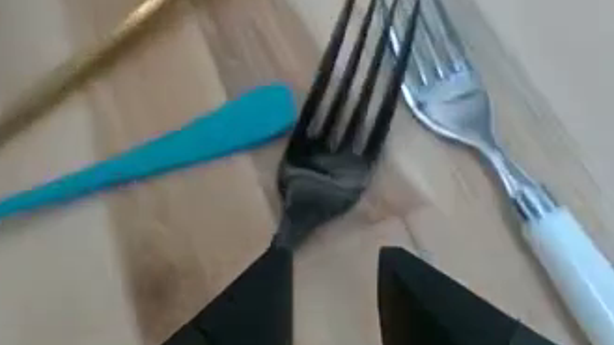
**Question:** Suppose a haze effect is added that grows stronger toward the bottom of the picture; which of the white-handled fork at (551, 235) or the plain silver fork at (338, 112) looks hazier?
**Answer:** the white-handled fork

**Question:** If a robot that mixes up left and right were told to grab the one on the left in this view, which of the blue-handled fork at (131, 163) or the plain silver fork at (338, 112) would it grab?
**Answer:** the plain silver fork

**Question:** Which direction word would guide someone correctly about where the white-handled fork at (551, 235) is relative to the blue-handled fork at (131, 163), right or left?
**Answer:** right

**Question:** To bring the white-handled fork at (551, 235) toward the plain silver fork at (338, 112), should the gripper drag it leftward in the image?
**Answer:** yes

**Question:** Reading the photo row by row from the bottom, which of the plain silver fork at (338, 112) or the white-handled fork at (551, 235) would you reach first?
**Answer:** the white-handled fork

